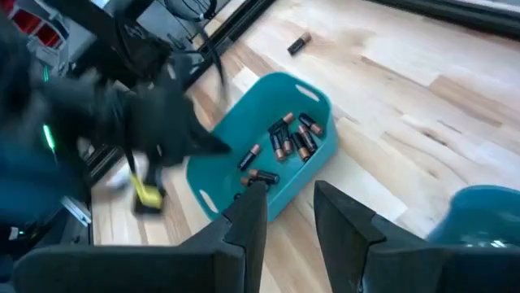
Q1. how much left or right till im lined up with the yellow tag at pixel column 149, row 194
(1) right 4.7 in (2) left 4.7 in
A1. (2) left 4.7 in

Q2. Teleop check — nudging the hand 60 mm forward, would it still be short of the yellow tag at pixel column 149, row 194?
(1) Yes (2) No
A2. (1) Yes

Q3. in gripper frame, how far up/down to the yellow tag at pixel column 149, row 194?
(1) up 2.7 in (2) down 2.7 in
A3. (2) down 2.7 in

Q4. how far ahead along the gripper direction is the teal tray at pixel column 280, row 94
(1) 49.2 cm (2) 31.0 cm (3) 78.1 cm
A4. (2) 31.0 cm

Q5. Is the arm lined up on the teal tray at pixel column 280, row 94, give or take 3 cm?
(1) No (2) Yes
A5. (2) Yes

